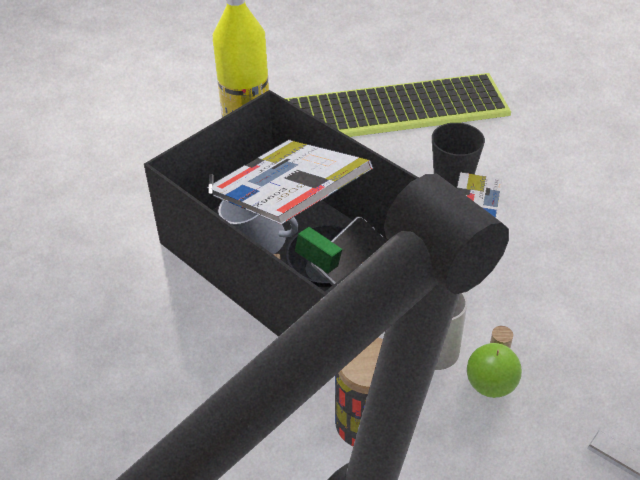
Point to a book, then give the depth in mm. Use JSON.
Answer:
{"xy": [289, 180], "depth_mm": 1247}

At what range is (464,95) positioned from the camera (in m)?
1.674

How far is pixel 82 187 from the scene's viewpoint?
1.528 meters

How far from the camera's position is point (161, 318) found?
4.313ft

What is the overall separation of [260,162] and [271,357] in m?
0.747

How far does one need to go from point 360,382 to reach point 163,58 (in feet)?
3.295

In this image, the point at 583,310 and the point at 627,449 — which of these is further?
the point at 583,310

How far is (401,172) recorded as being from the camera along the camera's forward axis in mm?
1292

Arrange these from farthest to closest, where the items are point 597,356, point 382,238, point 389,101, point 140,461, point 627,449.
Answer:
point 389,101, point 382,238, point 597,356, point 627,449, point 140,461

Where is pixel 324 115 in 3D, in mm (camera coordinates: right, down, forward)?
(8, -234, 1640)

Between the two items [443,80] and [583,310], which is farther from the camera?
[443,80]

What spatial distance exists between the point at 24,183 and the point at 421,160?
2.317 feet

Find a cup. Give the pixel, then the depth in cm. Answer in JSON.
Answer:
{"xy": [456, 143], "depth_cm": 149.0}

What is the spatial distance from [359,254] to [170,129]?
53.4 centimetres

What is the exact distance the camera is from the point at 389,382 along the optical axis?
0.744m

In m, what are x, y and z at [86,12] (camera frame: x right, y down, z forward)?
(-0.521, -0.508, 1.942)

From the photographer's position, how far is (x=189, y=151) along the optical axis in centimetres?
136.1

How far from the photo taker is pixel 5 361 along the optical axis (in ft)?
4.140

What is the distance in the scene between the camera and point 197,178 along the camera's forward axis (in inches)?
55.43
